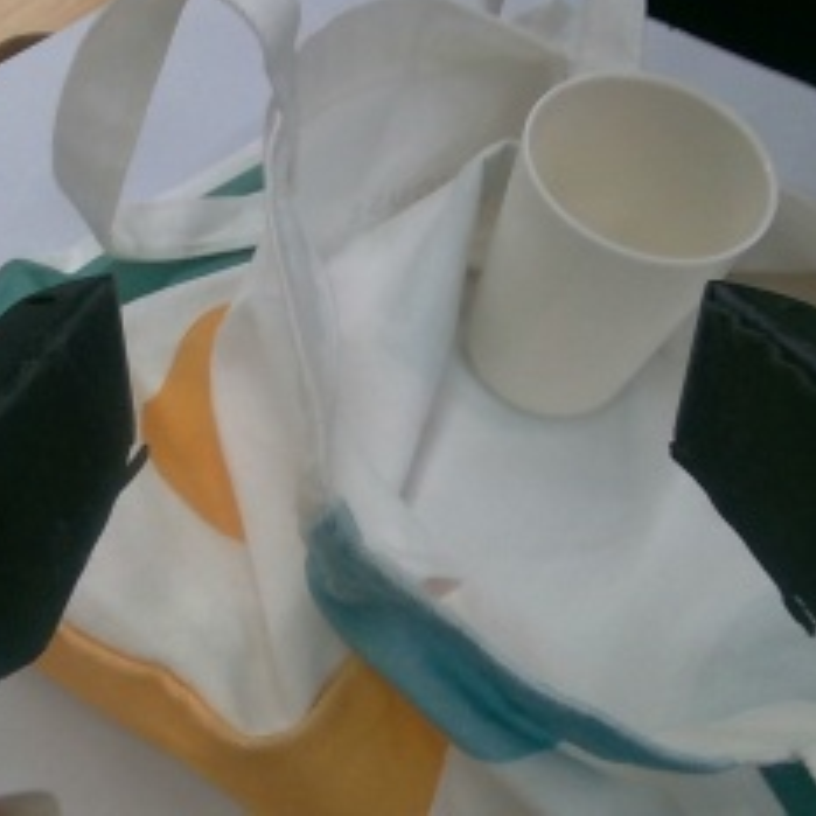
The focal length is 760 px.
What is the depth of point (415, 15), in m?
0.254
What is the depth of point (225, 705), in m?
0.165
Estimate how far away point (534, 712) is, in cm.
15.6
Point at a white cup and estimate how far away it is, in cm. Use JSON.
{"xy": [639, 204], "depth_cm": 25.6}
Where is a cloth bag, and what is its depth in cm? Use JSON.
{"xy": [425, 611], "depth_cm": 13.8}
